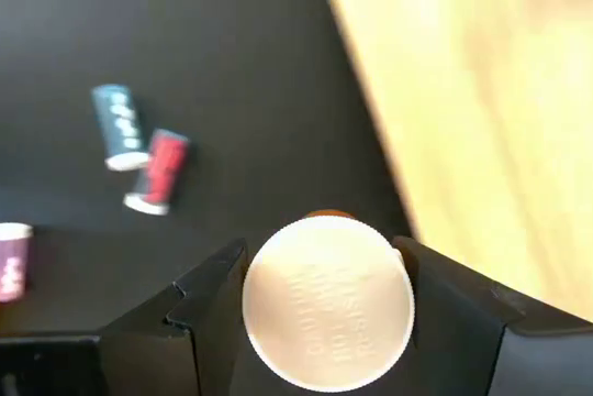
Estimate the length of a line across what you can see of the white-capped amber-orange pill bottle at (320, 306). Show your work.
Actual size ≈ 4.4 cm
Edges: (246, 330), (409, 278)
Size in the image = √((409 - 246)² + (330 - 278)²) = 171 px
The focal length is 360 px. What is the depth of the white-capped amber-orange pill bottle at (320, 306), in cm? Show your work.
Depth = focal length · actual size / size in the image = 360 · 4.4 / 171 = 9.3 cm
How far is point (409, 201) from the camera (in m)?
0.22
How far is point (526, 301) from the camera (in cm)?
6.6
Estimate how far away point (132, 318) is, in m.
0.06
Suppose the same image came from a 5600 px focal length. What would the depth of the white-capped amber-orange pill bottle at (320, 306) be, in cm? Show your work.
Depth = focal length · actual size / size in the image = 5600 · 4.4 / 171 = 144.1 cm
